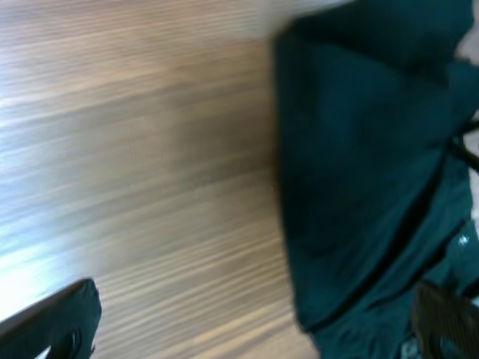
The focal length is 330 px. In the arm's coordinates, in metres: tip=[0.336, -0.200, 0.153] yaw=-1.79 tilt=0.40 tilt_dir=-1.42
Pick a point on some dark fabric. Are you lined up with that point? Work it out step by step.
Dark fabric: at (380, 96)
Spot straight below the gripper: (176, 161)
Offset right in the picture ≈ 0.185 m
Offset up in the picture ≈ 0.044 m
Picture right, in the arm's axes = (cos(yaw), sin(yaw)) = (cos(-1.79), sin(-1.79)) = (-0.217, -0.976)
Picture up, in the arm's axes = (-sin(yaw), cos(yaw)) = (0.976, -0.217)
Move = offset right * picture right + offset up * picture up = 0.185 * (-0.217, -0.976) + 0.044 * (0.976, -0.217) = (0.003, -0.190) m
Target = tip + move = (0.336, -0.200) + (0.003, -0.190) = (0.339, -0.390) m
Length of the move = sqrt(0.003^2 + (-0.190)^2) = 0.190 m
Lined up (within 0.02 m)? 0.190 >= 0.02, so no
